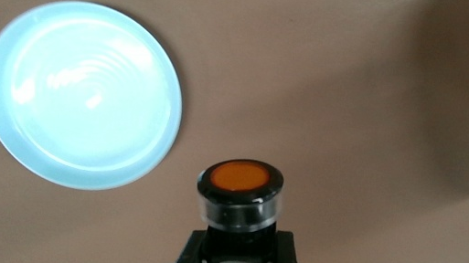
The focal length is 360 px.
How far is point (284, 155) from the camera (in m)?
0.404
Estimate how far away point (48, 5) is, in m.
0.323
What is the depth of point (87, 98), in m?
0.358
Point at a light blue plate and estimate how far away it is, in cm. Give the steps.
Location: (81, 89)
Opposite edges: (82, 2), (82, 188)
Size in pixels = 188 - 2 = 186 px
Real size ≈ 18.5 cm
Depth = focal length · real size / size in pixels = 360 · 18.5 / 186 = 35.8 cm
